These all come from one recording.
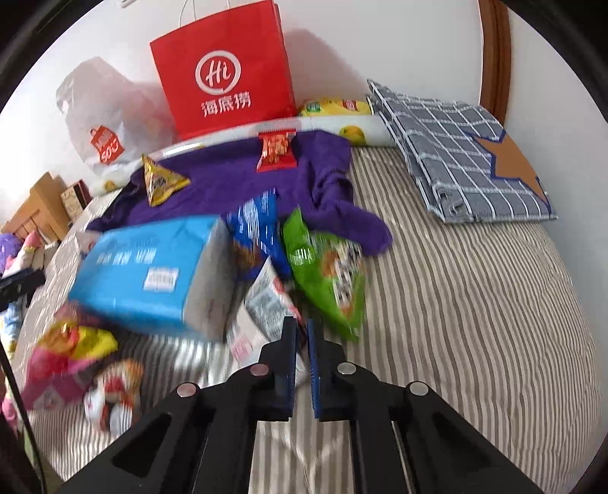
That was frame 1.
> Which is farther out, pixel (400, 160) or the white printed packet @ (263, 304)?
pixel (400, 160)
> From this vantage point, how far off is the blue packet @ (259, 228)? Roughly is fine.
0.16 m
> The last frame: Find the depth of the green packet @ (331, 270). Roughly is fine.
0.15 m
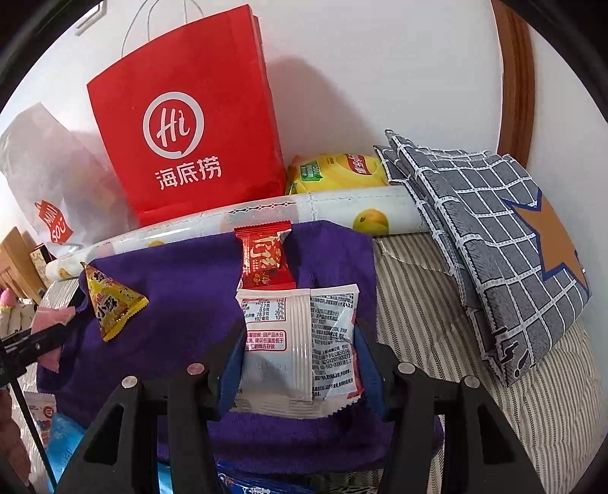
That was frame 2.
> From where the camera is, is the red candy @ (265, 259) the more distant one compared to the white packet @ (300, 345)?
yes
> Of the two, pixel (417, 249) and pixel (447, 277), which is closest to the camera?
pixel (447, 277)
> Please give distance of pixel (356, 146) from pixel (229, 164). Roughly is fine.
0.22 m
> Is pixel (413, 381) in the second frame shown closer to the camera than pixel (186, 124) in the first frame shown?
yes
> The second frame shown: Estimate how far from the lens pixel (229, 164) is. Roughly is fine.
0.24 m
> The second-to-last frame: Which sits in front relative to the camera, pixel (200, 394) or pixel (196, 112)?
pixel (200, 394)
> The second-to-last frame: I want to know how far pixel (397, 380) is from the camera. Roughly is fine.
0.13 m
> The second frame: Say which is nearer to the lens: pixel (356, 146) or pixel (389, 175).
pixel (389, 175)
